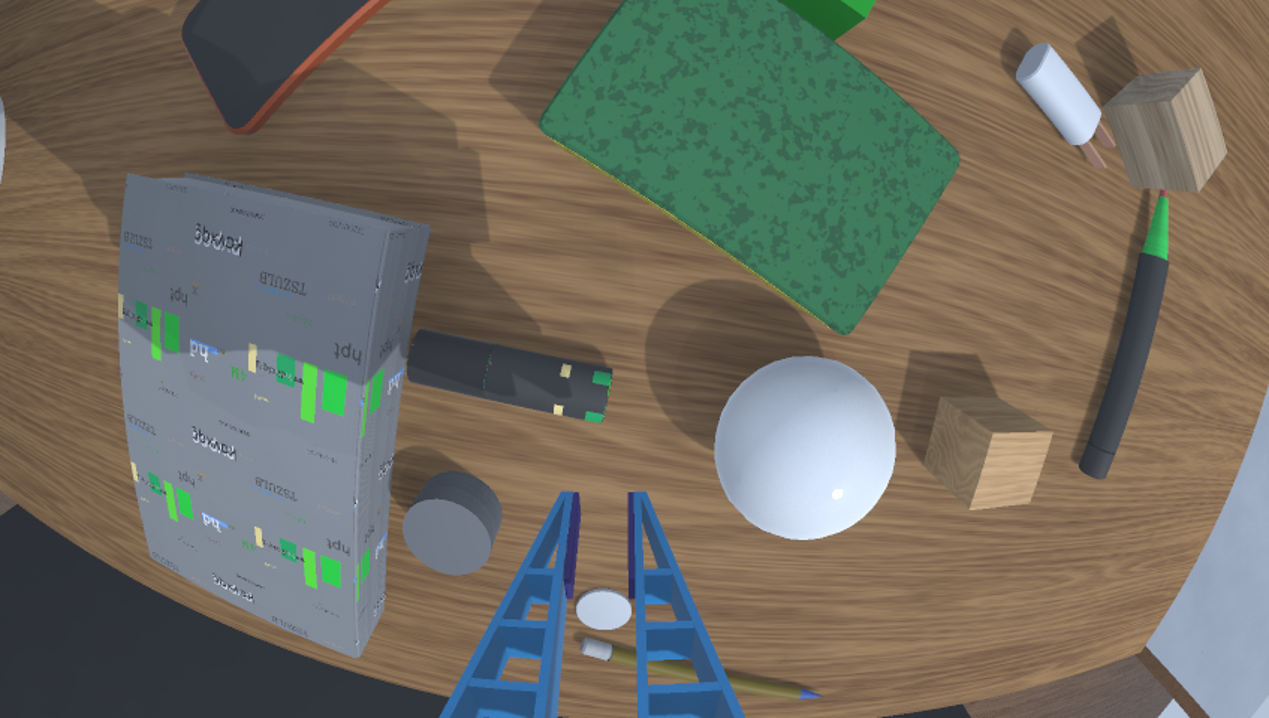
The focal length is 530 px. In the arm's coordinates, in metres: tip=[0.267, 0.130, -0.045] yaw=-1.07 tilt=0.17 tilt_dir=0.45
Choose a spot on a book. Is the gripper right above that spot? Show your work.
Book: pixel (267, 394)
Spot straight below the gripper: (609, 419)
Gap right in the image ≈ -0.110 m
Gap up in the image ≈ 0.022 m
Image right, in the arm's axes = (cos(yaw), sin(yaw)) = (cos(-1.07), sin(-1.07)) = (0.480, -0.877)
Image up, in the arm's axes = (-sin(yaw), cos(yaw)) = (0.877, 0.480)
Move = gap right × image right + gap up × image up = -0.110 × (0.480, -0.877) + 0.022 × (0.877, 0.480) = (-0.034, 0.107) m
New position = tip + move = (0.267, 0.130) + (-0.034, 0.107) = (0.233, 0.237) m
Length of the move = √((-0.034)² + 0.107²) = 0.112 m
Lined up (within 0.02 m)? 0.112 ≥ 0.02, so no
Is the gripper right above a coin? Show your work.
Coin: pixel (603, 609)
Spot straight below the gripper: (609, 419)
Gap right in the image ≈ -0.005 m
Gap up in the image ≈ -0.086 m
Image right, in the arm's axes = (cos(yaw), sin(yaw)) = (cos(-1.07), sin(-1.07)) = (0.480, -0.877)
Image up, in the arm's axes = (-sin(yaw), cos(yaw)) = (0.877, 0.480)
Move = gap right × image right + gap up × image up = -0.005 × (0.480, -0.877) + (-0.086) × (0.877, 0.480) = (-0.078, -0.037) m
New position = tip + move = (0.267, 0.130) + (-0.078, -0.037) = (0.189, 0.093) m
Length of the move = √((-0.078)² + (-0.037)²) = 0.086 m
Lined up (within 0.02 m)? 0.086 ≥ 0.02, so no
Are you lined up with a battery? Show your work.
Battery: pixel (509, 376)
Spot straight below the gripper: (609, 419)
Gap right in the image ≈ -0.030 m
Gap up in the image ≈ 0.022 m
Image right, in the arm's axes = (cos(yaw), sin(yaw)) = (cos(-1.07), sin(-1.07)) = (0.480, -0.877)
Image up, in the arm's axes = (-sin(yaw), cos(yaw)) = (0.877, 0.480)
Move = gap right × image right + gap up × image up = -0.030 × (0.480, -0.877) + 0.022 × (0.877, 0.480) = (0.005, 0.037) m
New position = tip + move = (0.267, 0.130) + (0.005, 0.037) = (0.272, 0.167) m
Length of the move = √(0.005² + 0.037²) = 0.037 m
Lined up (within 0.02 m)? 0.037 ≥ 0.02, so no
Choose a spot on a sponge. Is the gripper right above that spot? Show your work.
Sponge: pixel (757, 144)
Spot straight below the gripper: (609, 419)
Gap right in the image ≈ 0.040 m
Gap up in the image ≈ 0.089 m
Image right, in the arm's axes = (cos(yaw), sin(yaw)) = (cos(-1.07), sin(-1.07)) = (0.480, -0.877)
Image up, in the arm's axes = (-sin(yaw), cos(yaw)) = (0.877, 0.480)
Move = gap right × image right + gap up × image up = 0.040 × (0.480, -0.877) + 0.089 × (0.877, 0.480) = (0.097, 0.008) m
New position = tip + move = (0.267, 0.130) + (0.097, 0.008) = (0.364, 0.138) m
Length of the move = √(0.097² + 0.008²) = 0.097 m
Lined up (within 0.02 m)? 0.097 ≥ 0.02, so no
